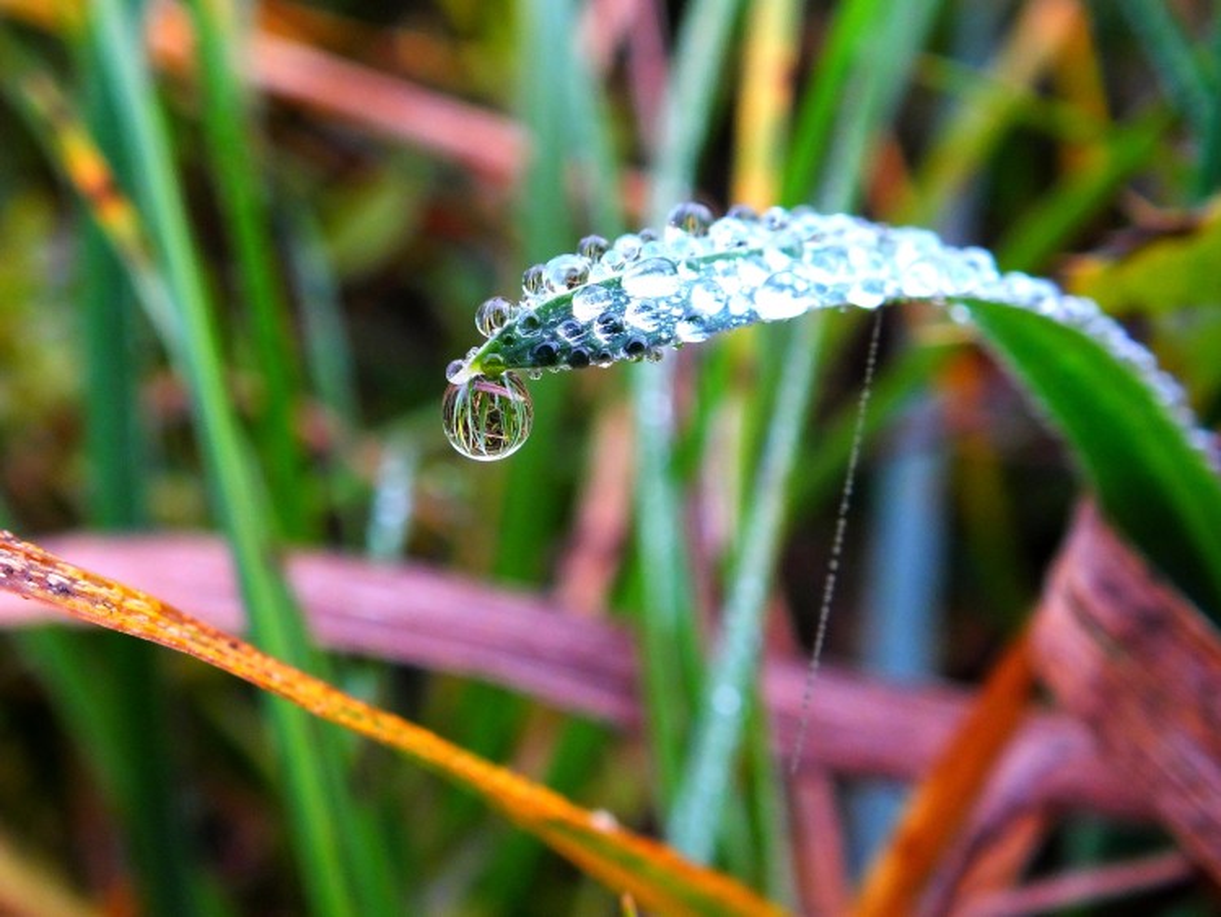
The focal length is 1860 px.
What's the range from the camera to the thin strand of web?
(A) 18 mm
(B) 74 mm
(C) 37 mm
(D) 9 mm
(B) 74 mm
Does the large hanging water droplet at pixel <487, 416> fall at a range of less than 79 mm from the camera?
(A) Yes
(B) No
(A) Yes
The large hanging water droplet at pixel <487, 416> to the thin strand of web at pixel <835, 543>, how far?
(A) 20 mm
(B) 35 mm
(A) 20 mm
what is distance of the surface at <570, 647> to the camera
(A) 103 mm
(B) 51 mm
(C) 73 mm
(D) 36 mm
(A) 103 mm
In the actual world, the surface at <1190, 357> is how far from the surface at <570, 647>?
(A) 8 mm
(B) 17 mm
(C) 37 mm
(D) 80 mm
(C) 37 mm
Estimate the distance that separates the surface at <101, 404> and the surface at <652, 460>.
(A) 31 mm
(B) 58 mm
(A) 31 mm
